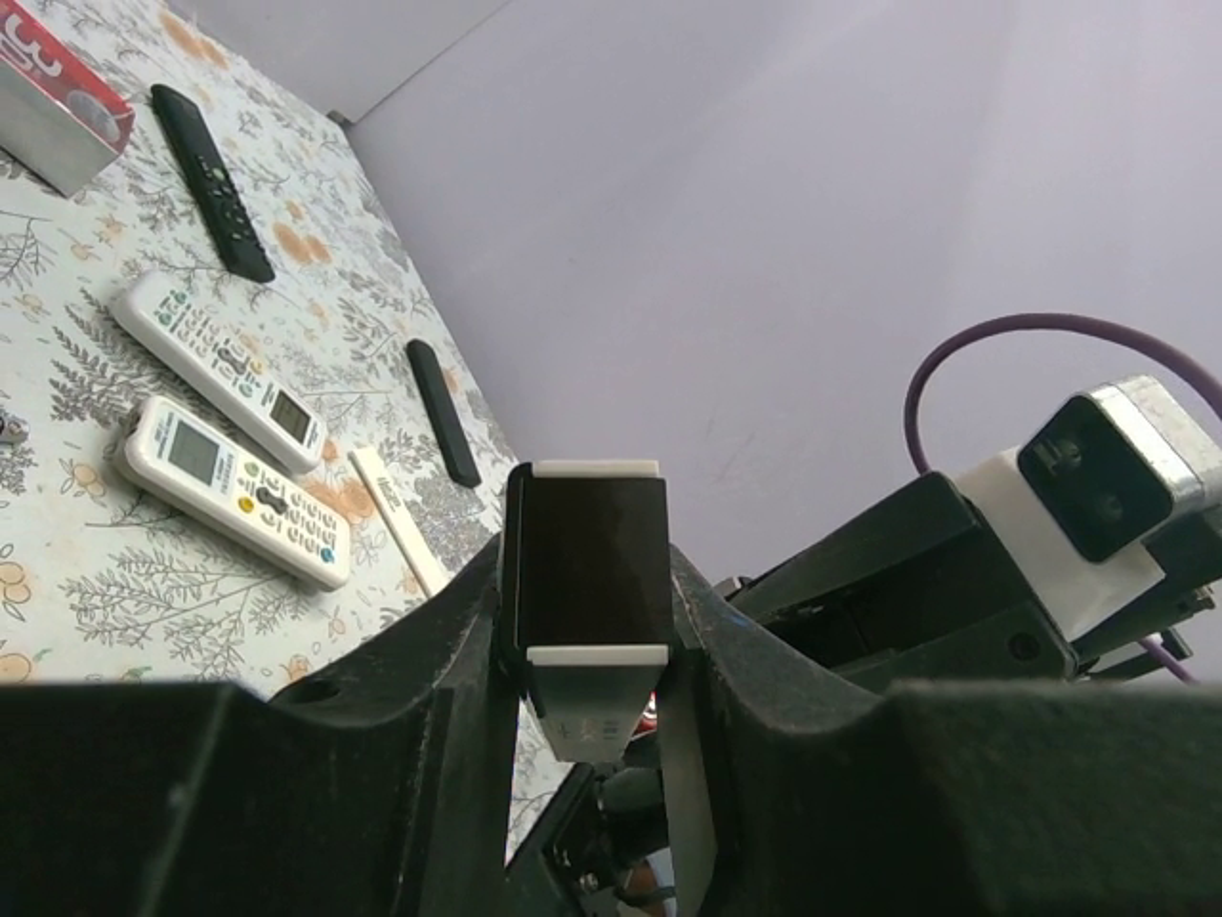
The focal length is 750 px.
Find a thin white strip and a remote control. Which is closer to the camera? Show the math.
Thin white strip: pixel (430, 574), depth ≈ 52.7 cm
Remote control: pixel (172, 453), depth ≈ 33.7 cm
Depths: 33.7 < 52.7
Closer to the camera: remote control
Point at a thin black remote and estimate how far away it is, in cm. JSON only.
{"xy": [184, 125], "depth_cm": 51.7}
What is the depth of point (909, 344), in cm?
75.8
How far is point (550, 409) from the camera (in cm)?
86.0
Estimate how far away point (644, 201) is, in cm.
82.6
